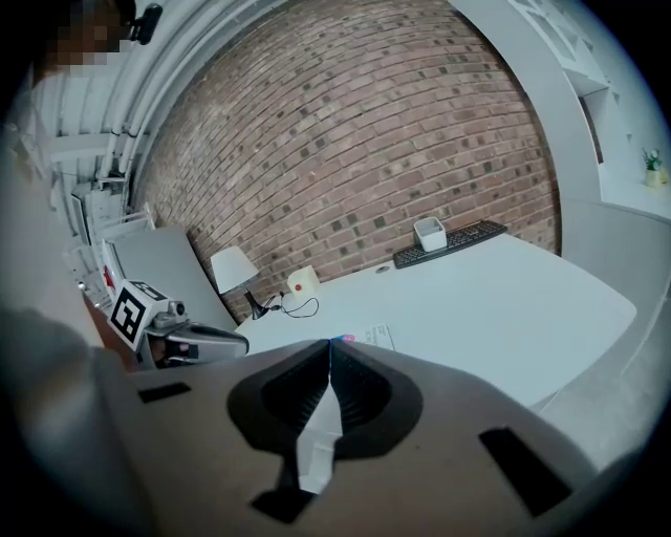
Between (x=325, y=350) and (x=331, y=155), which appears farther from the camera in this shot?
(x=331, y=155)

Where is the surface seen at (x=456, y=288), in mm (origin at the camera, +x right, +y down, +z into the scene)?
(291, 61, 323)

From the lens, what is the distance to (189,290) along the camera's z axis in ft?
2.65

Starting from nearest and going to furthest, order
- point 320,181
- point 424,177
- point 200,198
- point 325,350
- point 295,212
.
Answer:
point 325,350, point 424,177, point 320,181, point 295,212, point 200,198

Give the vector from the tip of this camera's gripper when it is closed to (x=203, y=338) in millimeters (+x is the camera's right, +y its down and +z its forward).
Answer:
(-155, 40, 48)

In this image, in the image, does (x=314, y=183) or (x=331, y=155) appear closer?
(x=331, y=155)

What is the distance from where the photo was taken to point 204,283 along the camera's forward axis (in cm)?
92.4

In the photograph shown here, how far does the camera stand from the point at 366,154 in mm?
561

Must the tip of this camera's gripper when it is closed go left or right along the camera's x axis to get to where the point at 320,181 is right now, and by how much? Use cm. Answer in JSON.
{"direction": "left", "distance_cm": 5.4}

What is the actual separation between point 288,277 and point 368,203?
506mm

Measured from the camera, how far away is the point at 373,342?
283mm

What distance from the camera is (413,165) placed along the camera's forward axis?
1.749 ft

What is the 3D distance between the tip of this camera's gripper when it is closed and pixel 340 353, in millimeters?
22

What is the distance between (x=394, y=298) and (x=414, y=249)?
0.29m

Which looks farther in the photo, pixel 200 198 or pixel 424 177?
pixel 200 198

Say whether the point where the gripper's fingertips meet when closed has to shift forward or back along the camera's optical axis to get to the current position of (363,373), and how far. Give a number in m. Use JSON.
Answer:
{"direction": "back", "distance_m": 0.038}

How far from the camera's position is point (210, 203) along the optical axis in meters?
0.81

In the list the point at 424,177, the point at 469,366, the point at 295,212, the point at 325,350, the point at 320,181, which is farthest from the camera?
the point at 295,212

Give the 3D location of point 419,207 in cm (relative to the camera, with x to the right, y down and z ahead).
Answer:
(34.8, -22.9, 58.4)

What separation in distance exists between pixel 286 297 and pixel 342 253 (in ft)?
1.26

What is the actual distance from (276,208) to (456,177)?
0.81 metres

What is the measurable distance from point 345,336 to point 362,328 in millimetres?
51

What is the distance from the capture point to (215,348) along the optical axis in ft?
0.50

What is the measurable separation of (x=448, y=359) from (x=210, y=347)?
33.4 cm

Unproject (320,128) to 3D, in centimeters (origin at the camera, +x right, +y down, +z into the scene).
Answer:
(-6.0, -57.2, 55.6)

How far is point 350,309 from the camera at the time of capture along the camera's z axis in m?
0.46

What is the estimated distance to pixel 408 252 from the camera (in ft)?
1.99
